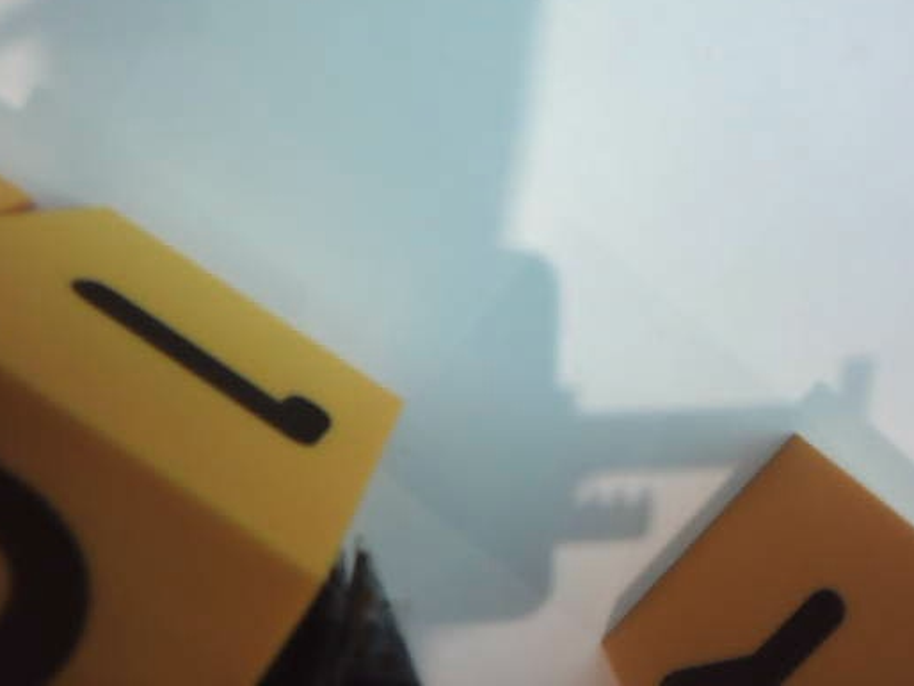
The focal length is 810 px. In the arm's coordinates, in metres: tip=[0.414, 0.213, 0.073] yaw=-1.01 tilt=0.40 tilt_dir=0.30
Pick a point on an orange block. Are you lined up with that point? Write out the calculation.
Orange block: at (808, 587)
Where the gripper would land: (346, 446)
Gap right in the image ≈ 0.066 m
Gap up in the image ≈ -0.013 m
Image right, in the arm's axes = (cos(yaw), sin(yaw)) = (cos(-1.01), sin(-1.01)) = (0.532, -0.847)
Image up, in the arm's axes = (-sin(yaw), cos(yaw)) = (0.847, 0.532)
Move = gap right × image right + gap up × image up = 0.066 × (0.532, -0.847) + (-0.013) × (0.847, 0.532) = (0.024, -0.063) m
New position = tip + move = (0.414, 0.213) + (0.024, -0.063) = (0.438, 0.150) m
Distance to move = √(0.024² + (-0.063)²) = 0.067 m
Lined up (within 0.02 m)? 0.067 ≥ 0.02, so no
